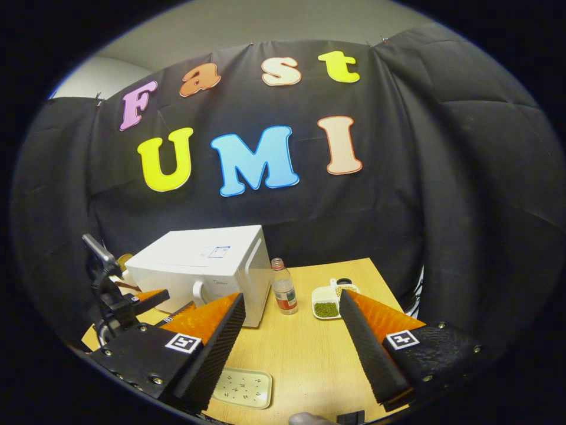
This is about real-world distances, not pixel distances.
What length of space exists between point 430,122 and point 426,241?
59.1cm

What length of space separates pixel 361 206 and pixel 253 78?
85.5cm

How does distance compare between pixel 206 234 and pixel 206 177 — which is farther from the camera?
pixel 206 177

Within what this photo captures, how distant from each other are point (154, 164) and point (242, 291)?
792 mm

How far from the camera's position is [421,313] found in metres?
0.64

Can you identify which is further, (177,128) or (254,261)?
(177,128)

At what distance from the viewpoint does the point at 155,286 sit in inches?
16.54

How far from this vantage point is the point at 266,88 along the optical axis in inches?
27.18

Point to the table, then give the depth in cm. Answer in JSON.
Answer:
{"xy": [318, 353], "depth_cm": 33.0}

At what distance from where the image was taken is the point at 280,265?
1.487ft

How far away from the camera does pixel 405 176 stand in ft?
2.35

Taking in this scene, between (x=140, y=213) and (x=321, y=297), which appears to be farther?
(x=140, y=213)

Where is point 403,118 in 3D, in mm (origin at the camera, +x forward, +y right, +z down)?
(644, 551, -501)

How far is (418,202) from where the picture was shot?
0.71 metres

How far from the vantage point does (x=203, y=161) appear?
762 millimetres

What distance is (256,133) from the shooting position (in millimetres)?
743

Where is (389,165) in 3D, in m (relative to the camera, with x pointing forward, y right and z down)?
(0.753, 0.488, -0.249)

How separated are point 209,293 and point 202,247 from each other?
17.7 cm

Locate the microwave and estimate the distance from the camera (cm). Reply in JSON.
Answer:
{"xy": [206, 265], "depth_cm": 40.6}

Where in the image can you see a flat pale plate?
(242, 388)
